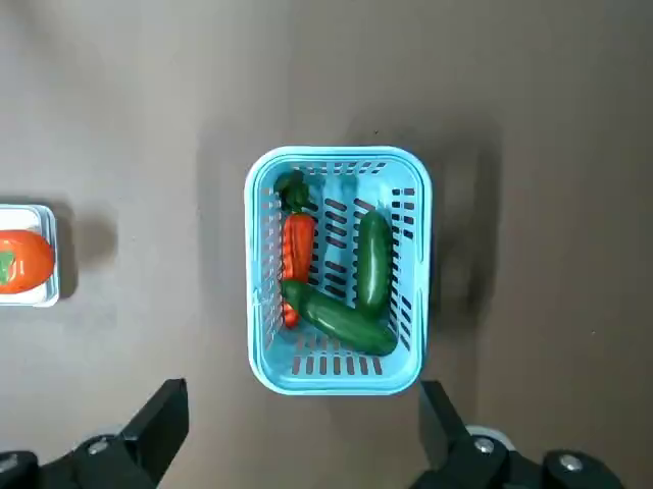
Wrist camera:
With 12 o'clock as straight ahead, which is closer to the direction of the tomato at x=26, y=254 for a viewer in front of the camera looking back at it: 3 o'clock or 9 o'clock?
3 o'clock
If the image's left-right axis were kept as is, which side of the tomato at x=26, y=254 would the green cucumber at x=341, y=321 be on: right or left?
Right
